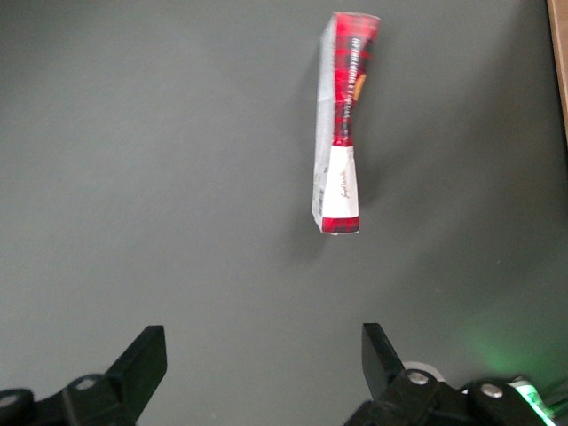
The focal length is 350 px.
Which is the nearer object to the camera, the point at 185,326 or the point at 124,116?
the point at 124,116

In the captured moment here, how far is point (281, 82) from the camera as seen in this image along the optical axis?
16.38 inches

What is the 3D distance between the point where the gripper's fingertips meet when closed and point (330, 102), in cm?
25.7

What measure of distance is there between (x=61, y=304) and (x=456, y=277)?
55.5 centimetres

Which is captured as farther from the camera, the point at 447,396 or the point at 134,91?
the point at 134,91

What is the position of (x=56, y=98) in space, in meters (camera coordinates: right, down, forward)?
(-0.270, -0.140, 0.401)

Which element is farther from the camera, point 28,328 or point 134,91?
point 28,328

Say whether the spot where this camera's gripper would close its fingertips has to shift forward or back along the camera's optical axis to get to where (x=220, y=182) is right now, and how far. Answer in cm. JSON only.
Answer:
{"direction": "forward", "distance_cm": 27.6}

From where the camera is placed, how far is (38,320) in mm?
468

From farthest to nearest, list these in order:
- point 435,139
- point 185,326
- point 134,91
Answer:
point 185,326, point 435,139, point 134,91

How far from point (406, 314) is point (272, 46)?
410 mm

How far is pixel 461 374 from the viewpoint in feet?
1.779

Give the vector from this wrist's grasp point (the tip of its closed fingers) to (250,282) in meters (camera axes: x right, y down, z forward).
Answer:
(-0.037, 0.038, 0.314)

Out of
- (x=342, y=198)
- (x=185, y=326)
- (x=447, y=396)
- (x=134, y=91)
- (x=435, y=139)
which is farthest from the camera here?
(x=185, y=326)

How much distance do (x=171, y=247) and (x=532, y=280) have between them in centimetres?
52.5

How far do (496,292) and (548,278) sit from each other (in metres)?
0.080

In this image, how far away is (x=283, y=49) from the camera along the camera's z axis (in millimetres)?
407

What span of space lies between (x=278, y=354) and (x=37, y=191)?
38.9 cm

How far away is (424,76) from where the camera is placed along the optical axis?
42.7cm

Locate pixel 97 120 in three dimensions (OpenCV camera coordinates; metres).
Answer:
(-0.227, -0.117, 0.411)

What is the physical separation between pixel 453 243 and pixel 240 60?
0.375m

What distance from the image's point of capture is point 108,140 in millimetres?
417

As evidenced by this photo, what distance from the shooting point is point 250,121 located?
42.4 centimetres

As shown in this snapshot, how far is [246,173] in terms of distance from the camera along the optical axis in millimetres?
440

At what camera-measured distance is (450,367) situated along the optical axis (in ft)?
1.765

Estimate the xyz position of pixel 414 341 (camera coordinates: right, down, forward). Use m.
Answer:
(0.194, 0.188, 0.520)

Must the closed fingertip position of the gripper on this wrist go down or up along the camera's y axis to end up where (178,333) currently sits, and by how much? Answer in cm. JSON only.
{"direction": "down", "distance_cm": 11.2}
